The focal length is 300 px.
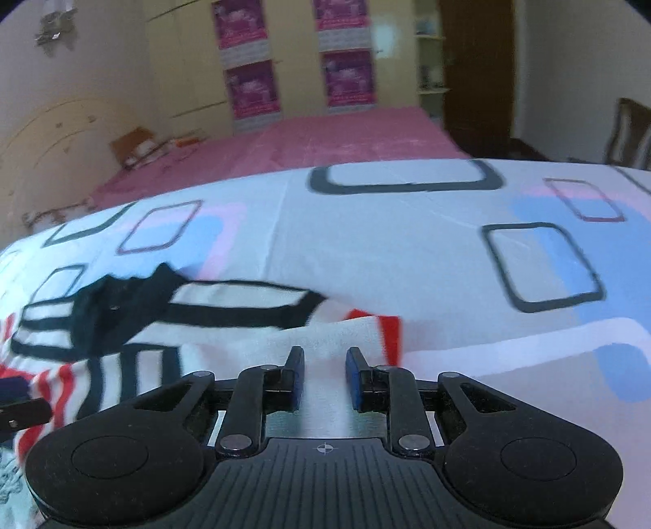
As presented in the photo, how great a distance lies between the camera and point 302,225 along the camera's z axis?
283 millimetres

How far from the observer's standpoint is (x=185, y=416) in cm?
6.4

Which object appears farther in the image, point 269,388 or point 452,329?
point 452,329

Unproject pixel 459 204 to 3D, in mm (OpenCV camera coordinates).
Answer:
(130, -77, 276)

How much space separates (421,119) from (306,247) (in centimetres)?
141.3

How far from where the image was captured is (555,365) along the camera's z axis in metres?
0.141

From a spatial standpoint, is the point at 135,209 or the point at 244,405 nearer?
the point at 244,405

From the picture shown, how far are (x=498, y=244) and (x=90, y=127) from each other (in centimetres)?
189.8

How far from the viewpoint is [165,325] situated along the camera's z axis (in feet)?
0.656

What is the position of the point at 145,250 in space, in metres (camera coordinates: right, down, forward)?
(-0.206, -0.037, 0.299)

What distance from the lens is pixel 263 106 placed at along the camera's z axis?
195.4 cm

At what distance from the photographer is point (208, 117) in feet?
6.482

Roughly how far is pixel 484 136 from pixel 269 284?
2991mm

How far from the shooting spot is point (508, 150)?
2.194 m

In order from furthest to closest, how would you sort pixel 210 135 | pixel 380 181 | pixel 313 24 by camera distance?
pixel 210 135
pixel 313 24
pixel 380 181

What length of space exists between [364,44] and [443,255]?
217.4 centimetres

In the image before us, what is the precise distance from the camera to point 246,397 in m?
0.076

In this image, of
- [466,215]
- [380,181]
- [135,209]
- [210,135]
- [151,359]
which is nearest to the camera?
[151,359]

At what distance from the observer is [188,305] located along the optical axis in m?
0.212

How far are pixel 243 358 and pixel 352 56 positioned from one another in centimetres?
225.6

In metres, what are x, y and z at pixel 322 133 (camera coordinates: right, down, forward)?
(-0.023, -0.683, 1.277)

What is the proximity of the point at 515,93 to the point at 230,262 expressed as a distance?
10.239 feet

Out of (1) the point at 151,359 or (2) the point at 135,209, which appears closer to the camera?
(1) the point at 151,359
